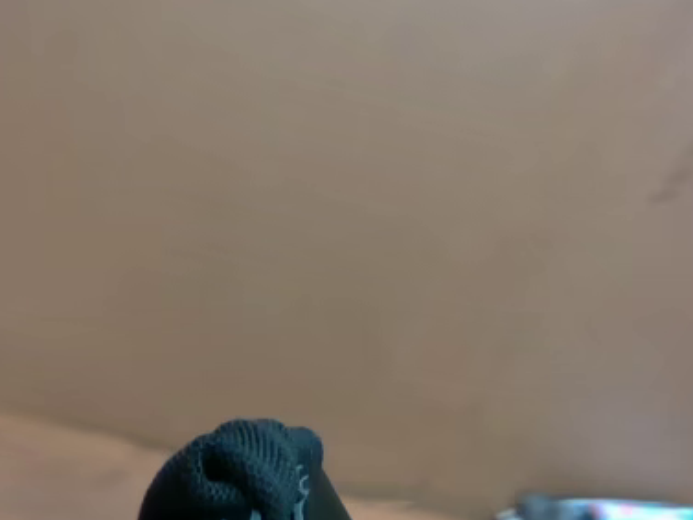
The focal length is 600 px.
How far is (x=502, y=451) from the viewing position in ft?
2.817

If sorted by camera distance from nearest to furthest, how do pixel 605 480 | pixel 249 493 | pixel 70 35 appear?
pixel 249 493 → pixel 70 35 → pixel 605 480

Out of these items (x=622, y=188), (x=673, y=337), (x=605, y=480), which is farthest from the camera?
(x=605, y=480)

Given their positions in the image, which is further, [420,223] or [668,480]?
[668,480]

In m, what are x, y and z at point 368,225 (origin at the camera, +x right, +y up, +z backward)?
(0.022, 0.037, -0.645)

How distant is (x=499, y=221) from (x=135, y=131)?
0.386 meters

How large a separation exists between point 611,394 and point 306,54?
23.02 inches

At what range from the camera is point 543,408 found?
32.09 inches

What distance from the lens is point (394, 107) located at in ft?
1.897

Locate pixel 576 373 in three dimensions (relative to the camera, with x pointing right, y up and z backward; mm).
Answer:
(288, -145, -784)

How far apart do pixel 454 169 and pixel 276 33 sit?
220mm

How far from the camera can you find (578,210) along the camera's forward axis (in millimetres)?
654

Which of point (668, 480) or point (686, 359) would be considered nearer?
point (686, 359)

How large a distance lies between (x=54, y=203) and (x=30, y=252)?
0.075 metres

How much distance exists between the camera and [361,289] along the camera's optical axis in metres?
0.689

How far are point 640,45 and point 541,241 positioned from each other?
209mm

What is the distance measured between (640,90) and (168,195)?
0.467 meters

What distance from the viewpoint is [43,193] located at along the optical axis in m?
0.602

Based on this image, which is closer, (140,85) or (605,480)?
(140,85)

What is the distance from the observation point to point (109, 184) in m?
0.602

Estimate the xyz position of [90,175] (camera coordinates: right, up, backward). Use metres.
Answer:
(-0.265, 0.088, -0.596)

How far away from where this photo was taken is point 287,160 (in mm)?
600

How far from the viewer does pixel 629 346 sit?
0.763m
